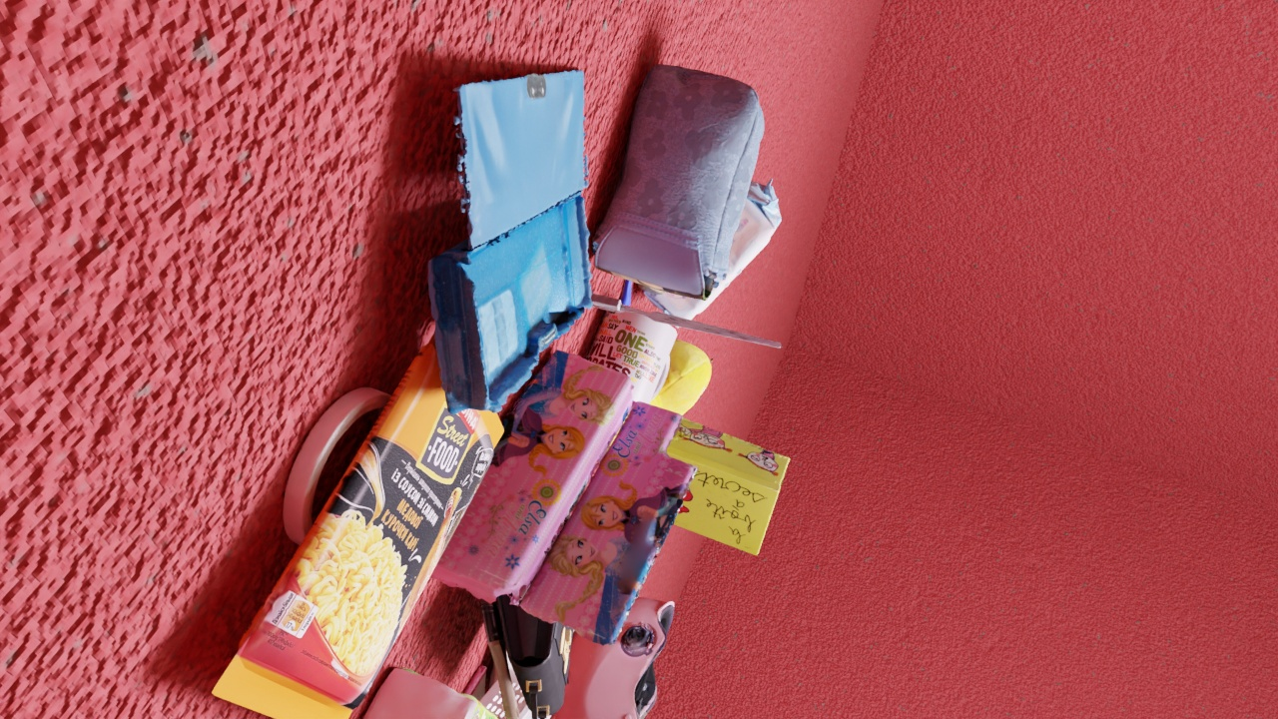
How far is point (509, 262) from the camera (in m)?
0.548
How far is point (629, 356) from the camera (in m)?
0.883
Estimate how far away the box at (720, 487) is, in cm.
115.9
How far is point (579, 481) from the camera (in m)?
0.697
